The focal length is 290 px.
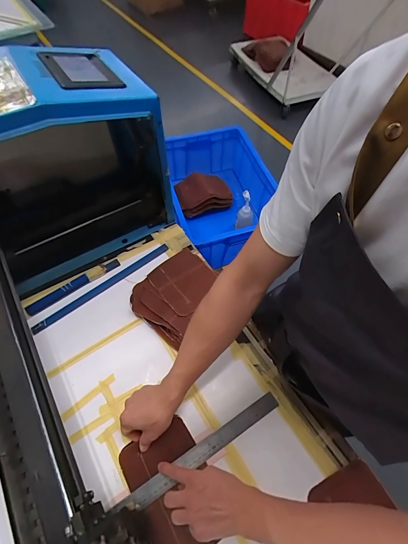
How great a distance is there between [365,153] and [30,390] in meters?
0.515

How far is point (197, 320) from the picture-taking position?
45.1cm

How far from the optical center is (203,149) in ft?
3.608

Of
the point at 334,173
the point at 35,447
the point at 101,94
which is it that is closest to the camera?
the point at 334,173

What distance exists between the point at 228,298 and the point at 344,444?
0.365m

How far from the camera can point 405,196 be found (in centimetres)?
22.1

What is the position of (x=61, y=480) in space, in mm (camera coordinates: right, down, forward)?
(-184, 270, 369)

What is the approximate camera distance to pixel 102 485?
1.601 feet

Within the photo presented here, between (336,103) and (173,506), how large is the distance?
56.8 cm

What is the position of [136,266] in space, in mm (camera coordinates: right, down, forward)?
(-167, -13, 706)

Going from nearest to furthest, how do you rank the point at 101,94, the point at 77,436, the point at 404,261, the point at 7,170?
1. the point at 404,261
2. the point at 101,94
3. the point at 77,436
4. the point at 7,170

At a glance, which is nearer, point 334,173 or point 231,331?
point 334,173

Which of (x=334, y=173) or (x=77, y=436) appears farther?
(x=77, y=436)

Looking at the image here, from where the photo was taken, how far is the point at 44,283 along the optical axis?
2.196 feet

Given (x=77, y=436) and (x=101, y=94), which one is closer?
(x=101, y=94)

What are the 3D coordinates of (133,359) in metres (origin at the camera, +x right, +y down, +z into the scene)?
(-0.146, 0.182, 0.592)

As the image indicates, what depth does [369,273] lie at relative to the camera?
0.842 feet

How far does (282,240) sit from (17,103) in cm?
42.9

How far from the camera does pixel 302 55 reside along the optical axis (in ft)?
6.124

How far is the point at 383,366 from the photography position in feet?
0.910

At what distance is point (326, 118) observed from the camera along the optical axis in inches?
10.41

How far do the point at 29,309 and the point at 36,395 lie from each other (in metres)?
0.279
